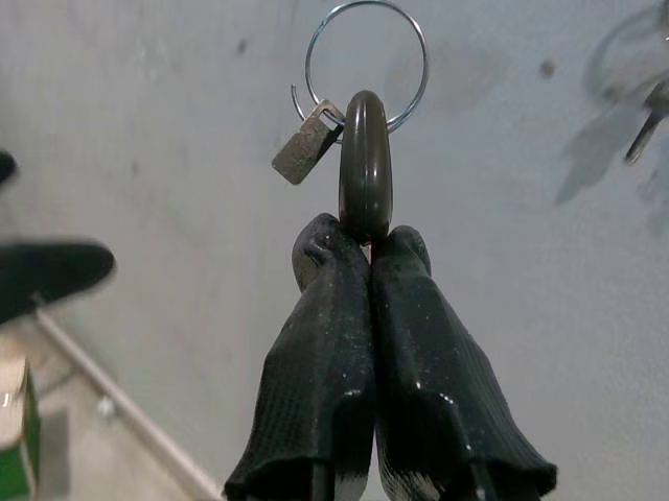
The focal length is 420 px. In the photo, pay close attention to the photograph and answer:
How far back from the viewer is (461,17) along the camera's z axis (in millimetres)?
250

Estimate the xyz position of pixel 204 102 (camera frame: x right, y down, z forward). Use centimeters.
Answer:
(-12.5, -13.9, 41.1)

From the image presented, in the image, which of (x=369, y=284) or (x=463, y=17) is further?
(x=463, y=17)

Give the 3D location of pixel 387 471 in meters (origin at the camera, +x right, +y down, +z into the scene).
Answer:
(0.008, 0.035, 0.065)

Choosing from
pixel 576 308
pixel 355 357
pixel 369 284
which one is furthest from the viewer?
pixel 576 308

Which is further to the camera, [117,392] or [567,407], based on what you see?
[117,392]

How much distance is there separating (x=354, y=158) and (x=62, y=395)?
3.826 feet

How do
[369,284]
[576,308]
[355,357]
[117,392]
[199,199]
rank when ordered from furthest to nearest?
[117,392], [199,199], [576,308], [369,284], [355,357]

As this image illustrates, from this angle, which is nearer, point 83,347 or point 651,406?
point 651,406

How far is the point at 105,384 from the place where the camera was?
0.934m

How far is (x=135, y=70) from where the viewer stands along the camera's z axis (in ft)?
1.527

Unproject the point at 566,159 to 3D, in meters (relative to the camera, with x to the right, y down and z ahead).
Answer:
(0.134, -0.050, 0.243)

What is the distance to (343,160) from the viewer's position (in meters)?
0.095

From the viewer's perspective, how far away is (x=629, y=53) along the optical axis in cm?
20.9

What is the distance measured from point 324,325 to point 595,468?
32.7 cm

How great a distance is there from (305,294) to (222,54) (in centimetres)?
35.9

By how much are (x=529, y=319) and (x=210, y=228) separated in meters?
0.336

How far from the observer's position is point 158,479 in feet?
2.843

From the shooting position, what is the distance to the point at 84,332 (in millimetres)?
902

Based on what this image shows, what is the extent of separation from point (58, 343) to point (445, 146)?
1.113 meters

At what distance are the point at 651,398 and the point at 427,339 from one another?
0.282 meters

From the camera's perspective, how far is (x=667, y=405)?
0.841ft

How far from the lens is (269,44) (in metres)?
0.336
